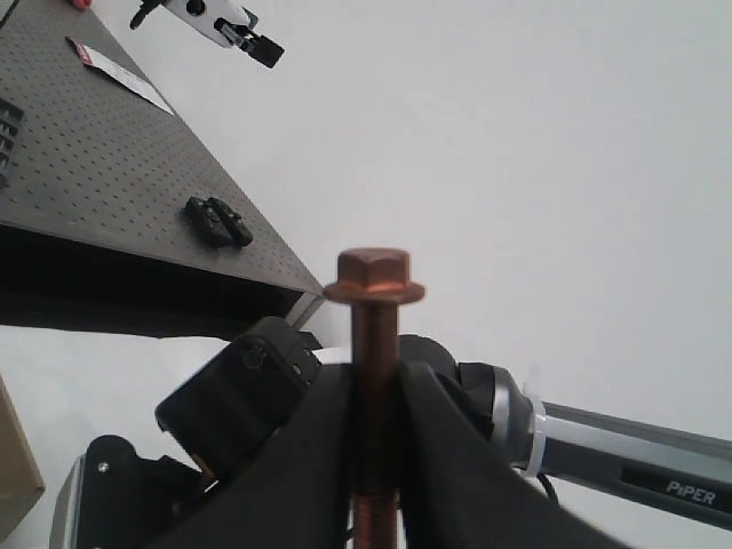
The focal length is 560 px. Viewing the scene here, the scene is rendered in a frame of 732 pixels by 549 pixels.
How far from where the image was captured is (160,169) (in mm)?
881

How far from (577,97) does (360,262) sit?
778 millimetres

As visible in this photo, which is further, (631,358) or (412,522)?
(631,358)

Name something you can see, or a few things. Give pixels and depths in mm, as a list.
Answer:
- bolt (375, 332): 103 mm

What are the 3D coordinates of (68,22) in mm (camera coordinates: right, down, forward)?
(-626, -478, 1195)

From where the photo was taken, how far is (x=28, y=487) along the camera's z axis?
0.331m

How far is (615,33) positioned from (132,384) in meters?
0.737

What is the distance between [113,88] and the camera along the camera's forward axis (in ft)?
3.445

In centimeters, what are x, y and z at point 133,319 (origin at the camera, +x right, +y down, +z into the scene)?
(-26.7, 7.9, 64.9)

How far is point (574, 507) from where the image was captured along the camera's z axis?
70.6 centimetres

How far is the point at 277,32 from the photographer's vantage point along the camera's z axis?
1.088 m

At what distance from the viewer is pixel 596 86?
778mm

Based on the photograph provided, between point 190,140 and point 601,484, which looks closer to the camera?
point 601,484

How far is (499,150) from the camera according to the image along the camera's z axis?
838 millimetres

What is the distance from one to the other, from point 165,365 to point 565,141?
1.941 ft

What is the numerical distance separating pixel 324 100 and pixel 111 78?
422mm

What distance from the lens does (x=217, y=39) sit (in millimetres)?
668

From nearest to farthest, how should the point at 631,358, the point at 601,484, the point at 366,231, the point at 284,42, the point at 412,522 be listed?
the point at 412,522
the point at 601,484
the point at 631,358
the point at 366,231
the point at 284,42
